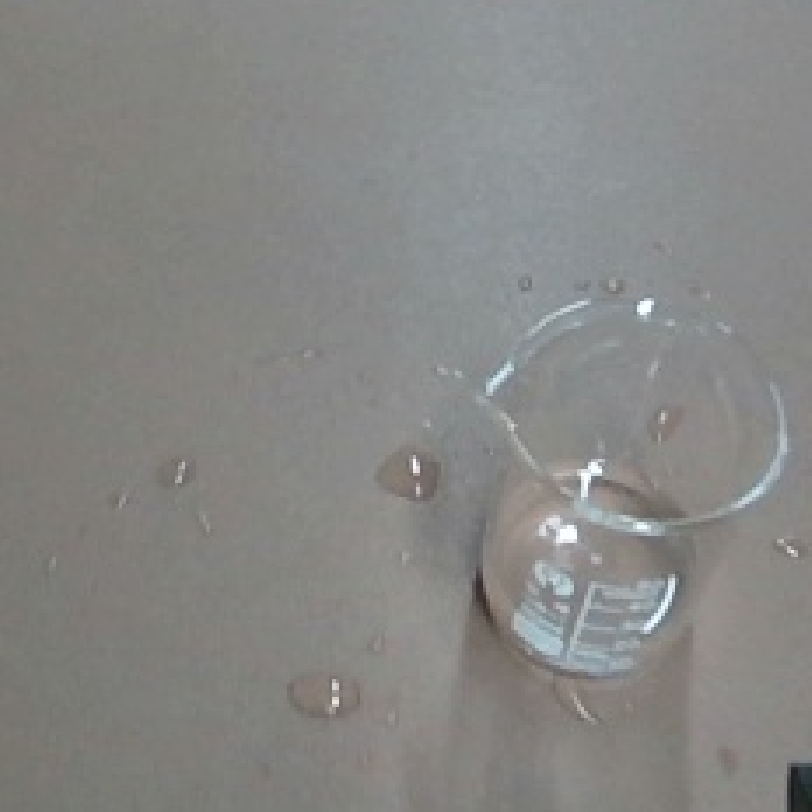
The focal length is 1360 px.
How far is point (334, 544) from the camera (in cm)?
28.2
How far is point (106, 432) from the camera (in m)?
0.293
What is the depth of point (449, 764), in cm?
25.4
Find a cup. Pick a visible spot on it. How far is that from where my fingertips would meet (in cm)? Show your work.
Where the fingertips would meet: at (394, 785), depth ≈ 16.4 cm
Cup: at (642, 425), depth ≈ 30.9 cm
Ahead = object depth - fingertip depth = 30.9 - 16.4 = 14.5 cm
Right of the fingertips ≈ 4.7 cm
Down from the fingertips ≈ -2.9 cm
Total distance = √(ahead² + right² + down²) = √(14.5² + 4.7² + (-2.9)²) = 15.5 cm
